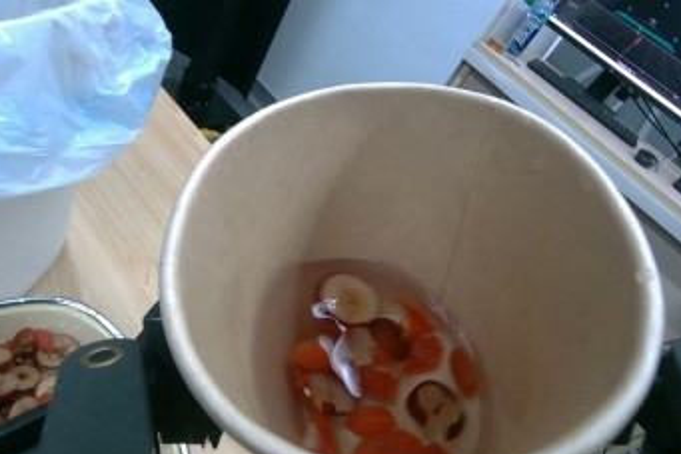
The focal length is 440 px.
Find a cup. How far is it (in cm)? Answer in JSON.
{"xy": [480, 229], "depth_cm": 12.3}
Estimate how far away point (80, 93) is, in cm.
22.5
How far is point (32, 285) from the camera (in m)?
0.343
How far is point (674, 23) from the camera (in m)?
1.353
